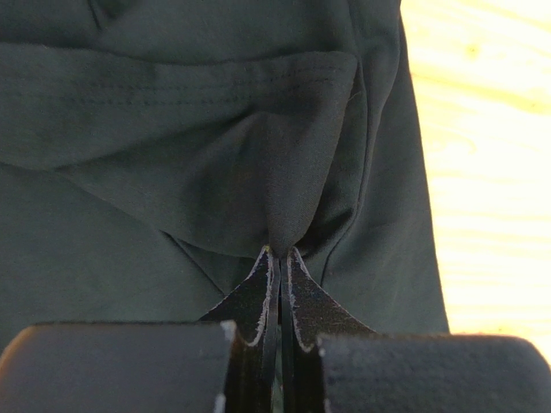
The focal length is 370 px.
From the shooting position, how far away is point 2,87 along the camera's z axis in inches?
5.81

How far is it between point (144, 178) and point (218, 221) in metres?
0.038

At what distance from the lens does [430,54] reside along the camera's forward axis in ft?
0.637

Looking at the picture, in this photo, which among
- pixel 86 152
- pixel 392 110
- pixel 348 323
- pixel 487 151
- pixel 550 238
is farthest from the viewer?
pixel 550 238

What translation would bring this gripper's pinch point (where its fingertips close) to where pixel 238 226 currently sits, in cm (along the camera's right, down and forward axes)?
(-1.9, -1.1, 2.5)

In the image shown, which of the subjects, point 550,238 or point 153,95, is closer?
point 153,95

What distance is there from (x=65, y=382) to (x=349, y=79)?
0.552ft

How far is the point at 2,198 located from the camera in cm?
16.0

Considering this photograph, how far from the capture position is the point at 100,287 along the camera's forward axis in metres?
0.176

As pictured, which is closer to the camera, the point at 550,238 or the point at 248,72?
the point at 248,72

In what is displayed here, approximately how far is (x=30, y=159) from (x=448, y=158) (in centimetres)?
20.6

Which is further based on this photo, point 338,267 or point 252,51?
point 338,267

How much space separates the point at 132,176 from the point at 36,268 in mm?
61

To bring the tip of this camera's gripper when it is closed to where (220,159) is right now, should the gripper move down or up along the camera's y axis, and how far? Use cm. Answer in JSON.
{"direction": "up", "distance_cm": 4.2}

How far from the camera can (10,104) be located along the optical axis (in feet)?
0.489

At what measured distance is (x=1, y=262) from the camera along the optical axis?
0.541ft

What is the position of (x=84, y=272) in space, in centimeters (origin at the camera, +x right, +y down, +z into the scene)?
(-8.9, 3.1, 17.4)

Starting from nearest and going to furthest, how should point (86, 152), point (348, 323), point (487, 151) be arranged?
point (348, 323) → point (86, 152) → point (487, 151)

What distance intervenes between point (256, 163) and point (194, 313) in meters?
0.083

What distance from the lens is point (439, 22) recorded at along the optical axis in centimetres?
19.2

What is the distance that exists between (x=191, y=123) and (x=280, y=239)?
0.066 m

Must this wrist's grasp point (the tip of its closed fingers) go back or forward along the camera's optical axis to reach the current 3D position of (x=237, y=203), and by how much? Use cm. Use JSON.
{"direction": "forward", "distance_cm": 2.4}

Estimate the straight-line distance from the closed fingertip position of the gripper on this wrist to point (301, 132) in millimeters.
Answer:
56

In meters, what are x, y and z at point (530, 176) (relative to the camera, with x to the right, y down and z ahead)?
(0.156, -0.018, 0.223)

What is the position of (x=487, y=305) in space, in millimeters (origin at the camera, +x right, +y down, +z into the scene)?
(135, 63, 233)

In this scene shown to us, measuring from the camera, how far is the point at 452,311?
22.7 cm

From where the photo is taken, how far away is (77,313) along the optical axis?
176 mm
